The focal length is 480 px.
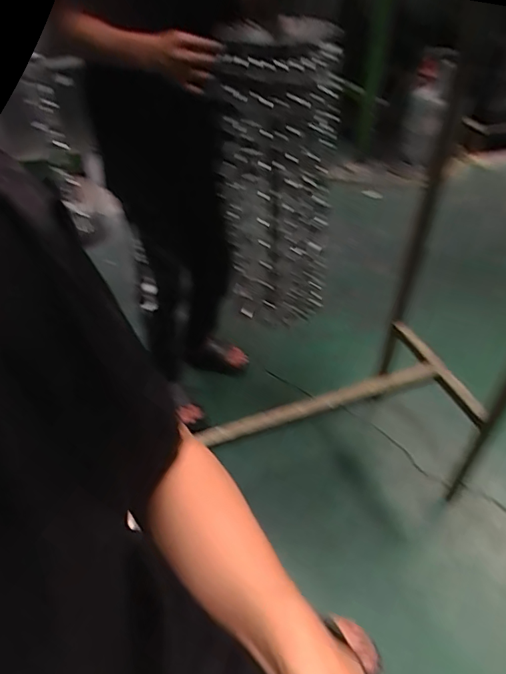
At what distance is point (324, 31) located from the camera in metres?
0.827

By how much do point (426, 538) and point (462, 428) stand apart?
313mm

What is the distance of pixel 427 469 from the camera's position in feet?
4.466

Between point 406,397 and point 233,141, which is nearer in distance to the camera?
point 233,141

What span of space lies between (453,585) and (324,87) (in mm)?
1188

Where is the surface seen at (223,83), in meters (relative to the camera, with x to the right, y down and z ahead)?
(-0.050, -0.423, 0.803)

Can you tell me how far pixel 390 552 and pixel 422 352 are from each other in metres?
0.482

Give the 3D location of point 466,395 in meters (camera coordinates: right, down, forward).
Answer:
(0.497, 0.136, 1.120)

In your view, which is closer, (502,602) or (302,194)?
(302,194)

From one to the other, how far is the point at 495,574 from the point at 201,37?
4.390ft

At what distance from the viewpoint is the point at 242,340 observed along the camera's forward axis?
60.89 inches

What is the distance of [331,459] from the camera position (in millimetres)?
1277

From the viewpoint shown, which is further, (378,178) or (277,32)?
(378,178)

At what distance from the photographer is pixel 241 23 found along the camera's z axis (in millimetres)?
820

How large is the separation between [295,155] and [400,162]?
5.459 feet

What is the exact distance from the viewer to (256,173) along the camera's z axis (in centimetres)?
88.7

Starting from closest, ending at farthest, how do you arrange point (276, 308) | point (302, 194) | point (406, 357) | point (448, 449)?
point (302, 194) < point (276, 308) < point (448, 449) < point (406, 357)

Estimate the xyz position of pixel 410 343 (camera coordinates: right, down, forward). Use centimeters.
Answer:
(39.8, 1.6, 121.9)

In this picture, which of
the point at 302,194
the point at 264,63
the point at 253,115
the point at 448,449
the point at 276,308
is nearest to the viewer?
the point at 264,63

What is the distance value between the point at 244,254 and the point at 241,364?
0.621 metres

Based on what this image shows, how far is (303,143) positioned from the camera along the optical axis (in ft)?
2.826

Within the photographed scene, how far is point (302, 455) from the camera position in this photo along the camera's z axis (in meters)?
1.258

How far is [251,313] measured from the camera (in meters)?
1.151
